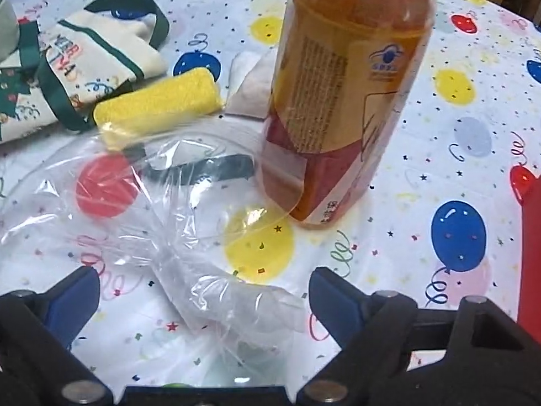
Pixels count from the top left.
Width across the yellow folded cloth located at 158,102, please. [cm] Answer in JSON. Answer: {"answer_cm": 3.2}
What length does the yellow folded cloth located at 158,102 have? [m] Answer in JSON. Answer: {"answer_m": 0.086}
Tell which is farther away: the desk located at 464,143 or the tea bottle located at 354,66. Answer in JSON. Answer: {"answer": "desk"}
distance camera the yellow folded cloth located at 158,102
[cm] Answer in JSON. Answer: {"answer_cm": 27.1}
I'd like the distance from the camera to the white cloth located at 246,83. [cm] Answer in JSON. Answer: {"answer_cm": 27.7}
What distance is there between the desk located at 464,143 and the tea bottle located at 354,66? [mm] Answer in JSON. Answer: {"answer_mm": 192}
